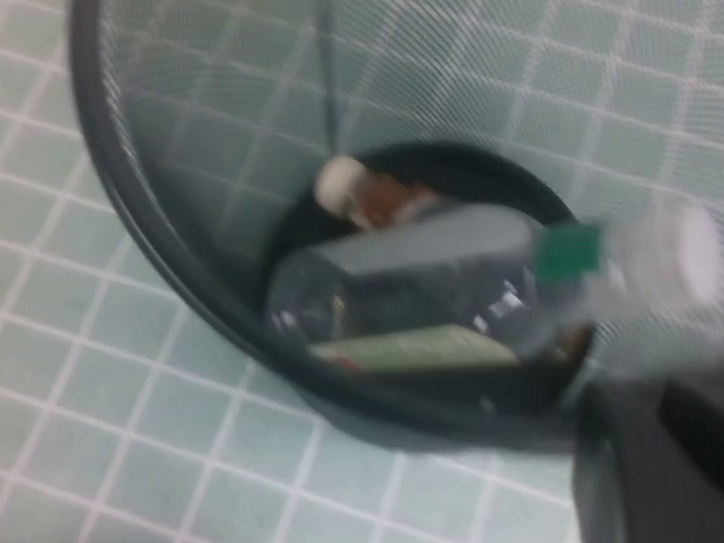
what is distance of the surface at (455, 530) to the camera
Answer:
about 40.5 centimetres
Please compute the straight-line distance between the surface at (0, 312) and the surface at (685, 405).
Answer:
about 42.5 centimetres
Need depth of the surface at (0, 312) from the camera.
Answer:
about 45.0 centimetres
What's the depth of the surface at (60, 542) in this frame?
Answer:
about 40.3 centimetres
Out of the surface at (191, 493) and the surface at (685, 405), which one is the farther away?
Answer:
the surface at (191, 493)
